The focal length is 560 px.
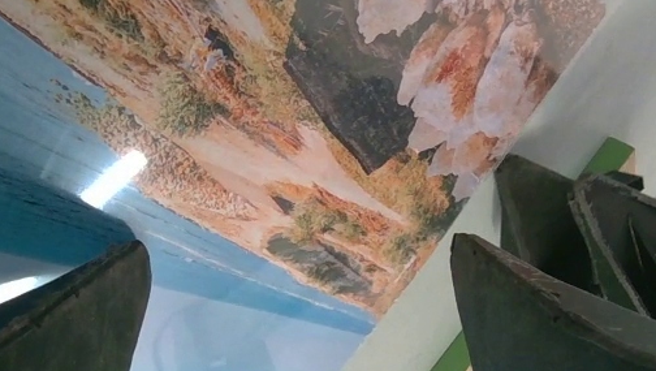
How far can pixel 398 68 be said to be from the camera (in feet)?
0.626

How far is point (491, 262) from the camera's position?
123 millimetres

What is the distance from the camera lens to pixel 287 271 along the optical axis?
0.210m

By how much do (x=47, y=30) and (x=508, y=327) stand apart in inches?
4.20

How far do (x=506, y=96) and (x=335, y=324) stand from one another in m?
0.132

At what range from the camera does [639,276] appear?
0.904 feet

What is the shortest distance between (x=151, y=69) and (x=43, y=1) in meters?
0.028

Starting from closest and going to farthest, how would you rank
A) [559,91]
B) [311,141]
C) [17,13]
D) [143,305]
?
[17,13], [143,305], [311,141], [559,91]

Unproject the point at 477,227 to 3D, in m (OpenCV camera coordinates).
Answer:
(0.084, 0.024, 0.324)

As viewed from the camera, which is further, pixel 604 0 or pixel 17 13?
pixel 604 0

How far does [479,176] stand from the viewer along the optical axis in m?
0.286

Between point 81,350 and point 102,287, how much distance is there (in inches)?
0.61

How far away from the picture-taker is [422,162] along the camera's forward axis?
0.779ft

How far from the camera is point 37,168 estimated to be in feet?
0.386

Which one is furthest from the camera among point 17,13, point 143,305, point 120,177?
point 143,305

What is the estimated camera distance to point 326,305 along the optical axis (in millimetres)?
246

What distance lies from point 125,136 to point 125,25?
0.027 m

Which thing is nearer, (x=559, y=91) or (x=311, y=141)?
(x=311, y=141)

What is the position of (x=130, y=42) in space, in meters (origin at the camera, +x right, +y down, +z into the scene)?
(-0.043, -0.031, 0.118)

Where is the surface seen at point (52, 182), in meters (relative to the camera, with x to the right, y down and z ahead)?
(-0.062, -0.001, 0.122)

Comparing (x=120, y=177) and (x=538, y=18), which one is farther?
(x=538, y=18)

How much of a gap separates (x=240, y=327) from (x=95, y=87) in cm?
11.8

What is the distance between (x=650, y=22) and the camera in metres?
0.345
